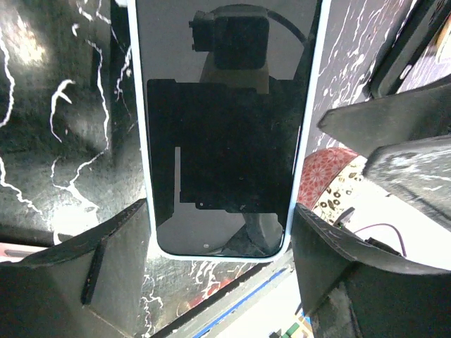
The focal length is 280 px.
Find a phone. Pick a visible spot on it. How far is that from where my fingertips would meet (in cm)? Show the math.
Where the fingertips would meet: at (223, 207), depth ≈ 14.9 cm
Phone: at (226, 70), depth ≈ 10.7 cm
Ahead = object depth - fingertip depth = 10.7 - 14.9 = -4.2 cm
Right of the fingertips ≈ 0.2 cm
Down from the fingertips ≈ -5.9 cm
Straight-line distance = √(ahead² + right² + down²) = √((-4.2)² + 0.2² + (-5.9)²) = 7.2 cm
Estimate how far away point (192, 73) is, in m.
0.107
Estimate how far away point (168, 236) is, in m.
0.142
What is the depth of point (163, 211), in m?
0.136
